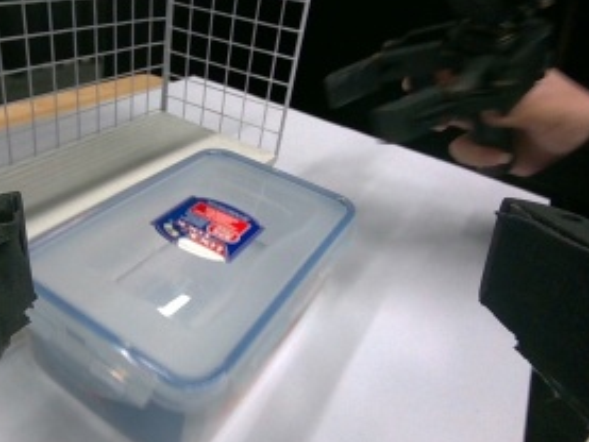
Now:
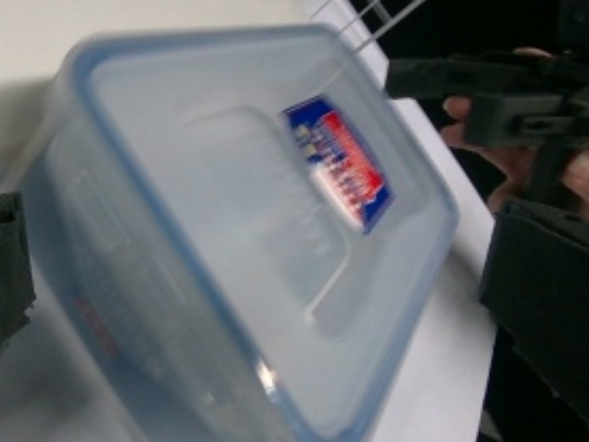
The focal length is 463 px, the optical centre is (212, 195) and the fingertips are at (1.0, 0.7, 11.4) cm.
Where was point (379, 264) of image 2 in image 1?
[252, 273]
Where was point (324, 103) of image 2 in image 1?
[192, 199]
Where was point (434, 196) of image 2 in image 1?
[322, 208]
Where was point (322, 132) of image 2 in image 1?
[184, 220]
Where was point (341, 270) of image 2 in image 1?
[202, 288]
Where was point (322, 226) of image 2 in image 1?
[185, 270]
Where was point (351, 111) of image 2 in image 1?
[219, 193]
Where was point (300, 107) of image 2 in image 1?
[167, 213]
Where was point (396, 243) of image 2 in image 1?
[271, 254]
